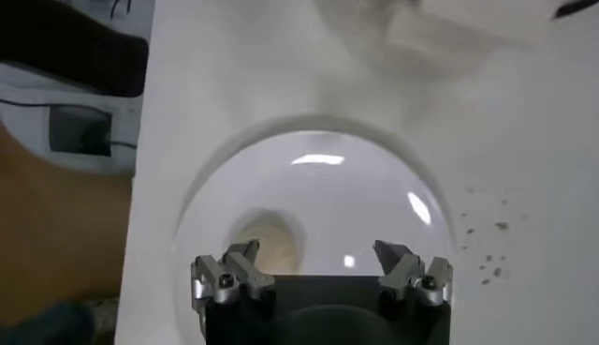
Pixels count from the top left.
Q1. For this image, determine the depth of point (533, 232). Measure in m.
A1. That's 0.377 meters.

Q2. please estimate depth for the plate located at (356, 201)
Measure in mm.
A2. The camera is 361 millimeters from the plate located at (356, 201).

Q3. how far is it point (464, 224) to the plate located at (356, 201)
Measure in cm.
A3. Estimated: 13.9 centimeters.

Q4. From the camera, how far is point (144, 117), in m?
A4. Around 0.356 meters.

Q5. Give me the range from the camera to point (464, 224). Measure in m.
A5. The camera is 0.373 meters from point (464, 224).

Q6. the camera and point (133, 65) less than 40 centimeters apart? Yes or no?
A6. No.

